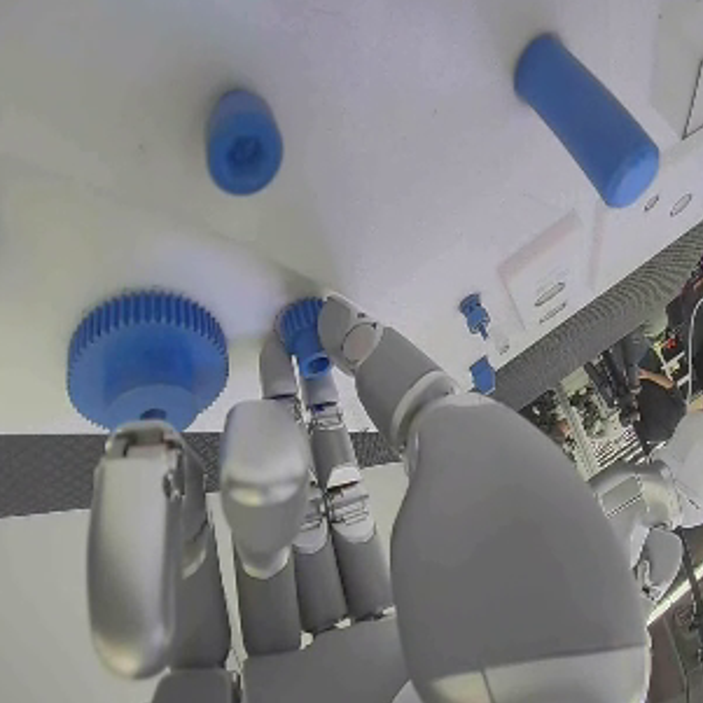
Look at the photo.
Q: Please tell me the depth of the blue toothed plastic gear at (143, 353) as seen from the camera. I need it in meters. Round it. Answer in JSON.
A: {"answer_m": 0.10}
